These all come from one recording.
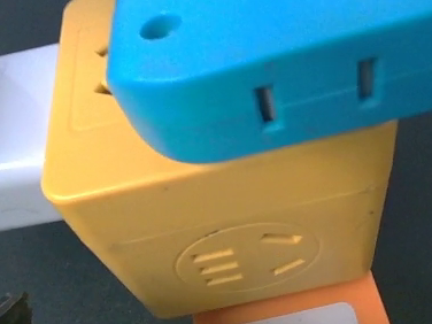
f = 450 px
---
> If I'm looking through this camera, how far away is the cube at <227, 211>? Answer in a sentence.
The depth at the cube at <227, 211> is 8.2 centimeters.
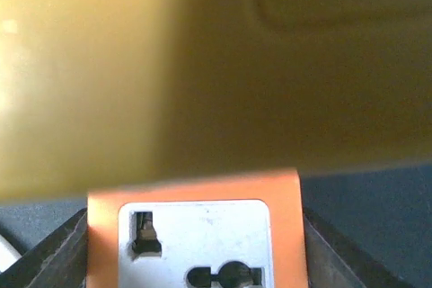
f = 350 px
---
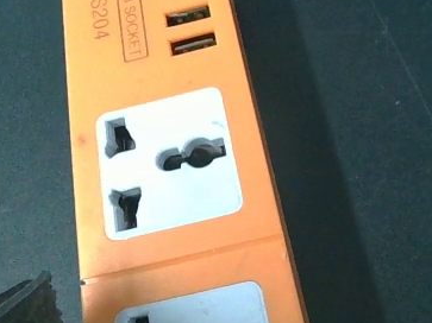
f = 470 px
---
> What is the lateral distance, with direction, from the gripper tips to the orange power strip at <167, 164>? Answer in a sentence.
The lateral move that lines the hand up with the orange power strip at <167, 164> is 2.6 centimeters left.
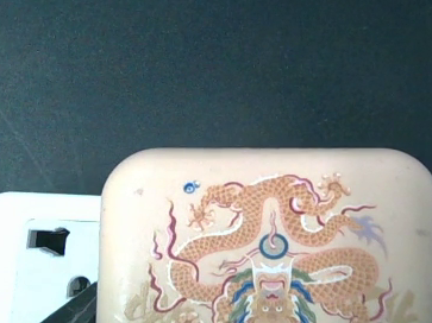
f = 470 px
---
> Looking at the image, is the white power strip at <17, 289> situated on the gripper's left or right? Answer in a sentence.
Relative to the end effector, the white power strip at <17, 289> falls on the left.
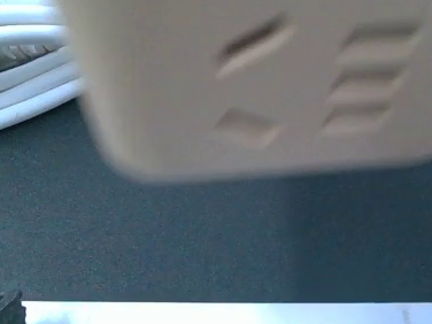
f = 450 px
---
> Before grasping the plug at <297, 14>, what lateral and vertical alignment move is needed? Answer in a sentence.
The horizontal and vertical correction to target the plug at <297, 14> is 0.4 centimeters right and 6.6 centimeters up.
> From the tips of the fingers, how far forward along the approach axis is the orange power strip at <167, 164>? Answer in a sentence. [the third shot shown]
The forward offset of the orange power strip at <167, 164> from the gripper's fingertips along the gripper's axis is 3.4 centimeters.
